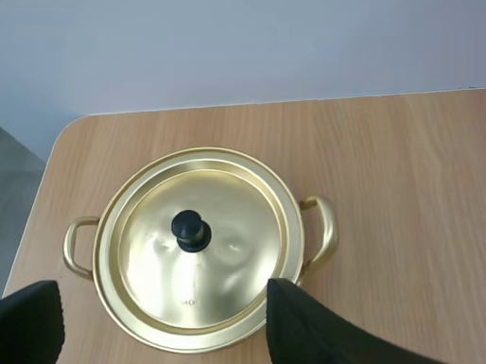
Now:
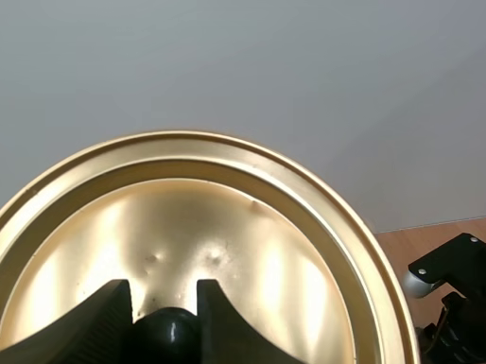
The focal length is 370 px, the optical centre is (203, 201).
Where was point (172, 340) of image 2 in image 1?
moved
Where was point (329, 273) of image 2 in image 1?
moved
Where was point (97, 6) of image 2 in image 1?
out of view
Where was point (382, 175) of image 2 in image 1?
out of view
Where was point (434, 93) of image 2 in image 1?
out of view
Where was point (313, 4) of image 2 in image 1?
out of view
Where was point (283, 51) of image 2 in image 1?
out of view
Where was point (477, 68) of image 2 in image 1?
out of view
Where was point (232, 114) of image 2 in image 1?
out of view
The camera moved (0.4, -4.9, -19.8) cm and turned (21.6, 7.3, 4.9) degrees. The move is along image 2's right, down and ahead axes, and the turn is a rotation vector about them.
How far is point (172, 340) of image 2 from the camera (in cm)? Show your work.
Same point in image 1: it moved, so can't triangulate
Estimated depth ≈ 11.1 cm
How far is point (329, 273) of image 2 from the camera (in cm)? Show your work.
Same point in image 1: it moved, so can't triangulate
Estimated depth ≈ 14.6 cm
